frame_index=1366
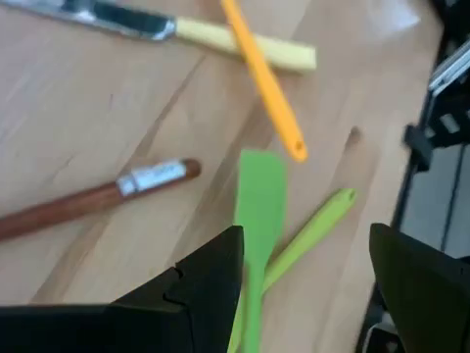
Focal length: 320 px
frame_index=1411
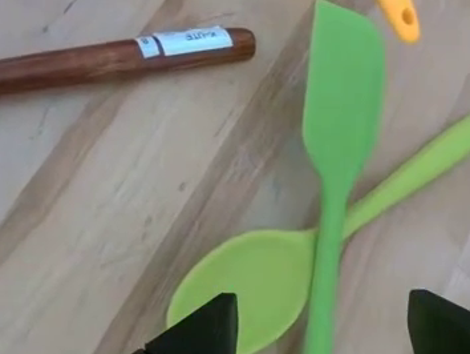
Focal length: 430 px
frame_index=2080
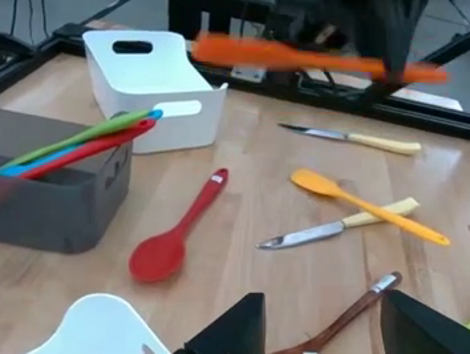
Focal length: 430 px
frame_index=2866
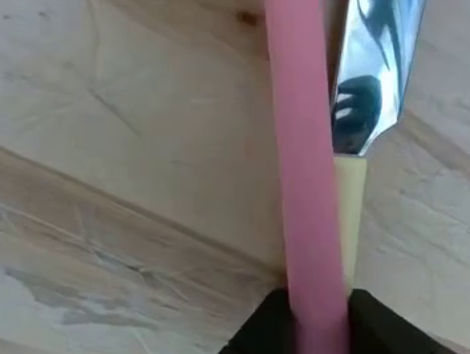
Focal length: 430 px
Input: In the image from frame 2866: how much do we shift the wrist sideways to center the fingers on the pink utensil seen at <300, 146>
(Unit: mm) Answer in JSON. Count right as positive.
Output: {"right_mm": -6}
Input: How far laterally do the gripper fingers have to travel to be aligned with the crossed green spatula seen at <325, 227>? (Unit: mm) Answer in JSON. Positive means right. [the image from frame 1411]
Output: {"right_mm": 8}
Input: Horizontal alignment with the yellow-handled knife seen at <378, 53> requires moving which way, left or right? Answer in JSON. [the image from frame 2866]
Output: {"result": "right"}
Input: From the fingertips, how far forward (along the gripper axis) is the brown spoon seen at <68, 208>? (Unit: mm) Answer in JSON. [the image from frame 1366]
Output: {"result_mm": 34}
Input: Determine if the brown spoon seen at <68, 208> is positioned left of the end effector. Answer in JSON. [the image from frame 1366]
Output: {"result": true}
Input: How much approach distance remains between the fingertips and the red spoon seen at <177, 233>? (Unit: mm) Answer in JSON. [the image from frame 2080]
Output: {"result_mm": 285}
